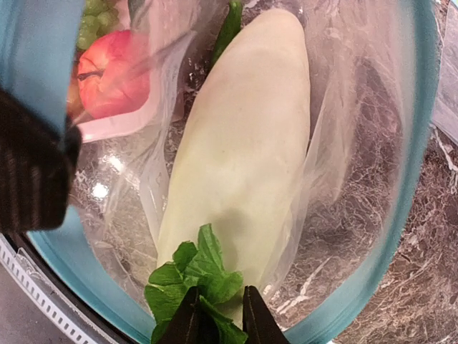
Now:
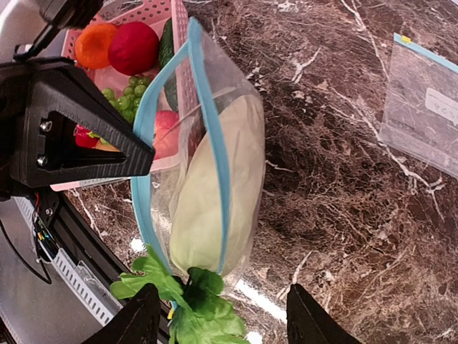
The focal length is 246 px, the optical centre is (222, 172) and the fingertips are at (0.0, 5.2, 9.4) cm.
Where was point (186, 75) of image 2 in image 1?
out of view
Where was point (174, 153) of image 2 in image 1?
[140, 106]
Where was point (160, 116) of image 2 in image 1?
[114, 39]
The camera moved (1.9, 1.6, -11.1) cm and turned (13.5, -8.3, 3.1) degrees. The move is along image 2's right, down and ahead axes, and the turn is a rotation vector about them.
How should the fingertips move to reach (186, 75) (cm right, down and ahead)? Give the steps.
Match in image 1: out of view, so can't triangulate
Depth by eye: about 25.5 cm
Right of the camera: about -4.0 cm
Down from the camera: about -10.7 cm
From the fingertips = (right, down, depth) - fingertips = (-4.0, -10.7, 25.5) - (0.0, 5.2, 9.4) = (-4.0, -15.9, 16.1) cm
If I closed now, would that point be between the fingertips? no
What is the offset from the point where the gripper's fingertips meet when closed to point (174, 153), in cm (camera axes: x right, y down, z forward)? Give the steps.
Match in image 1: (140, 106)
Lens distortion: too large to triangulate
Depth by eye: about 25.4 cm
Right of the camera = (x - centre x) * depth / focal length = (174 - 222) * 25.4 / 246 = -5.0 cm
Down from the camera = (y - centre y) * depth / focal length = (153 - 172) * 25.4 / 246 = -2.0 cm
From the fingertips = (right, down, depth) - fingertips = (-5.0, -2.0, 25.4) - (0.0, 5.2, 9.4) = (-5.0, -7.2, 16.0) cm
If I closed now, would that point be between the fingertips? no
